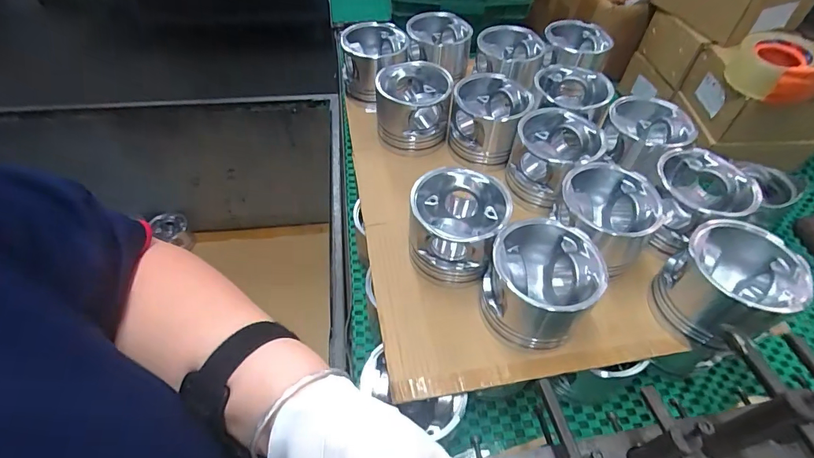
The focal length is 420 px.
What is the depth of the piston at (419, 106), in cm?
64.1
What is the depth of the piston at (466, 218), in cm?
49.5
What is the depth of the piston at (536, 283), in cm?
45.0
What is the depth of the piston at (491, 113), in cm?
64.0
